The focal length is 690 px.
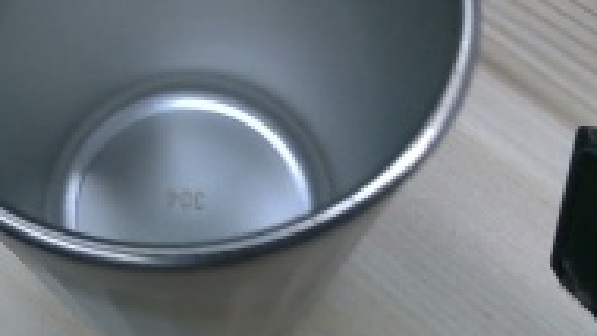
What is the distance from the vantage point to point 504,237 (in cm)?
19.5

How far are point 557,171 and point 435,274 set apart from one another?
0.155 feet

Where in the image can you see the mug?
(174, 54)

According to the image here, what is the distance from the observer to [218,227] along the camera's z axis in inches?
6.82

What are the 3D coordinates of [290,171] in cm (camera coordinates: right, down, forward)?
(-0.3, 0.1, 17.7)

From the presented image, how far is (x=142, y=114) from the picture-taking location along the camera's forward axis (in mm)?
176

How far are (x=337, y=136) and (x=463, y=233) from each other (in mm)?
53

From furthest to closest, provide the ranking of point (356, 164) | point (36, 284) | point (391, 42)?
point (36, 284) → point (356, 164) → point (391, 42)

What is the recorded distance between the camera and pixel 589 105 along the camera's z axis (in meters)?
0.215

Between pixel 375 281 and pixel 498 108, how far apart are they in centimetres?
6.5

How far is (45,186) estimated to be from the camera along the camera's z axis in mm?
161

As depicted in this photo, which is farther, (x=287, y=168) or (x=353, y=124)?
(x=287, y=168)

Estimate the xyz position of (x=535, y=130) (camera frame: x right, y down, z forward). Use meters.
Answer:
(0.065, -0.011, 0.209)

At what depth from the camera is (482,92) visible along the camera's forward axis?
213mm

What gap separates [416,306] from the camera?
185 millimetres

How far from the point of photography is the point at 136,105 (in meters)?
0.174

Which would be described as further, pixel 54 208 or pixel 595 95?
pixel 595 95

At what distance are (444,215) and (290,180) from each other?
0.045 meters
